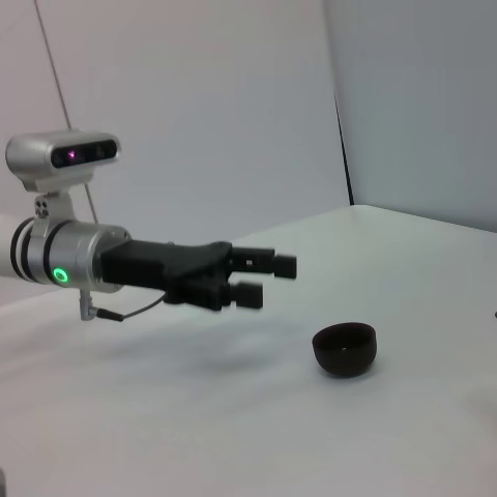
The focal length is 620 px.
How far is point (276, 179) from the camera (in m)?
0.985
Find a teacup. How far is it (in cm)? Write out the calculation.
Location: (345, 349)
Opposite edges: (314, 349), (376, 349)
Apparent size = 376 − 314 = 62 px
Real size ≈ 4.8 cm
Distance from the camera = focal length × real size / apparent size = 620 × 4.8 / 62 = 48.0 cm
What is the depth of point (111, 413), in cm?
49.6
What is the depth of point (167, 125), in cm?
88.7
